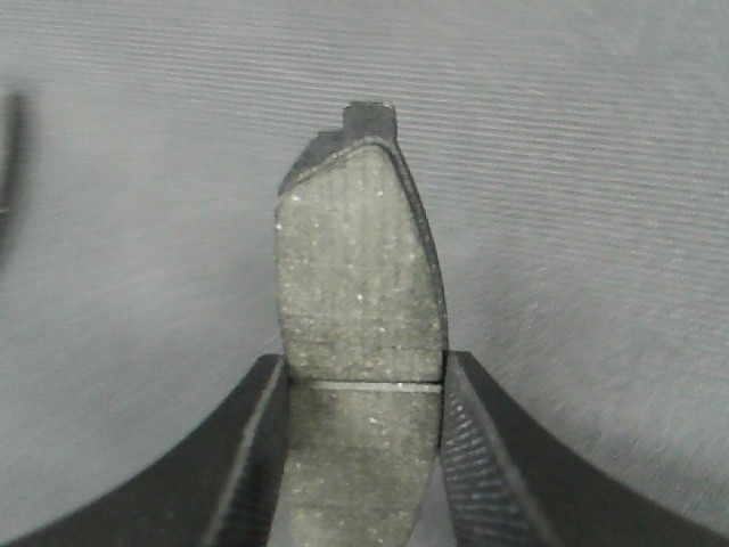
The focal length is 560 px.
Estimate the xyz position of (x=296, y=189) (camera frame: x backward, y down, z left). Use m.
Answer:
(-0.104, -0.012, 0.013)

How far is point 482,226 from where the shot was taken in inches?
7.41

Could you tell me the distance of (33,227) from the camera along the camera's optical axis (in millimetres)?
240

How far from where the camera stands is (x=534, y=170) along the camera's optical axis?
0.184 meters

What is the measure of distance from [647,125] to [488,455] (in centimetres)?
13.4

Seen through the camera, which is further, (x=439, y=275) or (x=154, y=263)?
(x=154, y=263)

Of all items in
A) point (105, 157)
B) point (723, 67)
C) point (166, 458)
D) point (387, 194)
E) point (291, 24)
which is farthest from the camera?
point (105, 157)

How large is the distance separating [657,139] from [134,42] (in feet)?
0.647

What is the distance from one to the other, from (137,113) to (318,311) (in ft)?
0.520

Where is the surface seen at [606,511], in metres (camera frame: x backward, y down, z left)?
(-0.067, 0.030, -0.028)

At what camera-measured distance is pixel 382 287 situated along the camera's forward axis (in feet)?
0.358

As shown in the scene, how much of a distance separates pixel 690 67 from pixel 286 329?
14.9cm

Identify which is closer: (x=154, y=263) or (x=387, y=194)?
(x=387, y=194)

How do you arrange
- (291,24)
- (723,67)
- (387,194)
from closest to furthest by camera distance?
(387,194)
(723,67)
(291,24)

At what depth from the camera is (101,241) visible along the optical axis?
231 millimetres

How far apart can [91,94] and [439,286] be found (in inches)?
7.52

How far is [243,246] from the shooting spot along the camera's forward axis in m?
0.213

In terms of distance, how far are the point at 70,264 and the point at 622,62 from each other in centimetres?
22.1

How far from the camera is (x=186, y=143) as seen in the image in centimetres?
22.1

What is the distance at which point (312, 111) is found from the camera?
8.14 inches

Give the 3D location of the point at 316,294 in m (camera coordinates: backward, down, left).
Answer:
(-0.109, 0.008, 0.010)

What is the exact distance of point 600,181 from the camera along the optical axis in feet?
0.587

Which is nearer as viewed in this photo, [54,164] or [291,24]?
[291,24]
